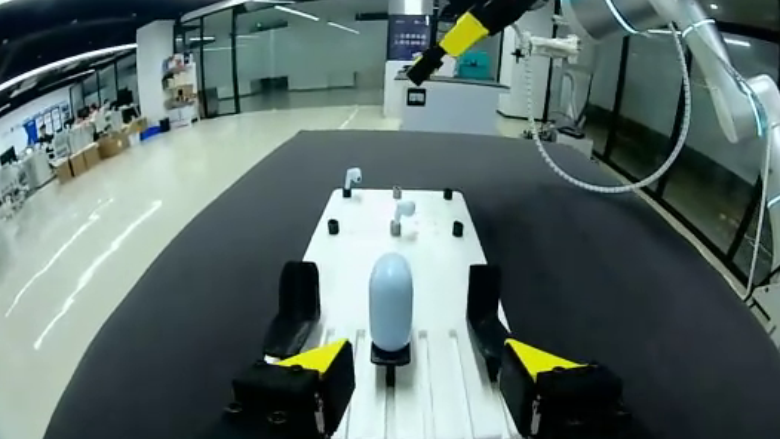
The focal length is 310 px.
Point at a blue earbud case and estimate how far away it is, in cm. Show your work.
Pixel: (392, 303)
Edge pixels: (391, 252), (391, 352)
Size in pixels = 352 - 252 = 100 px
Physical size ~ 5.2 cm
Depth = focal length * physical size / size in pixels = 310 * 5.2 / 100 = 16.1 cm
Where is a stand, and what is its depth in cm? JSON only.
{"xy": [392, 370], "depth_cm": 16.3}
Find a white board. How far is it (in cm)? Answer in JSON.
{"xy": [441, 413], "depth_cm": 14.4}
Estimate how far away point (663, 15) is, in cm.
23.8
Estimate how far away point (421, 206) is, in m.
0.348
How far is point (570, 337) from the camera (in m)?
0.202
